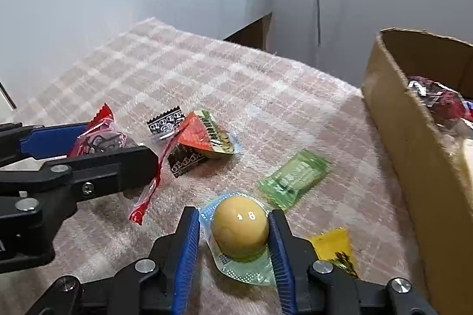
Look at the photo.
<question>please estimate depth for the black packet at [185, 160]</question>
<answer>Approximately 0.176 metres.</answer>
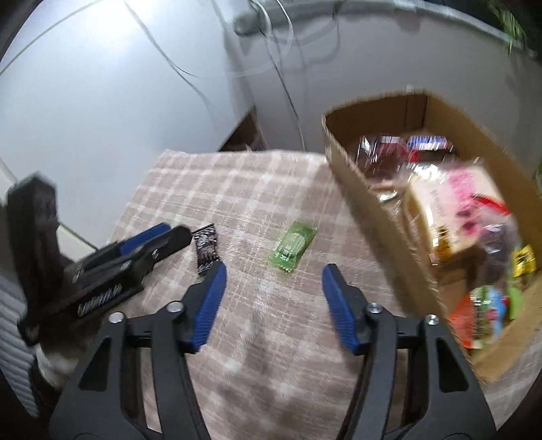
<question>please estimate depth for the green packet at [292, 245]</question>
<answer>Approximately 0.179 metres.</answer>
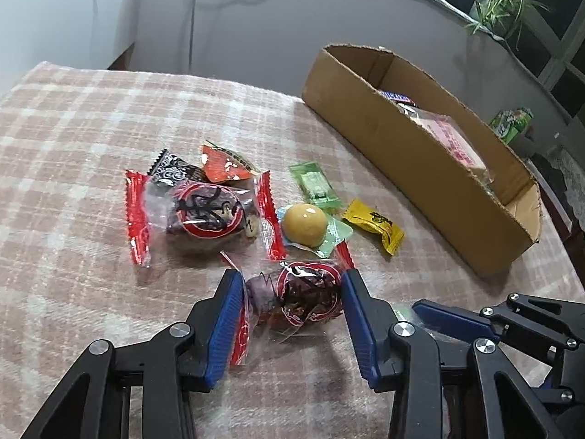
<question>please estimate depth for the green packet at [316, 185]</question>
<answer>Approximately 0.198 metres.</answer>
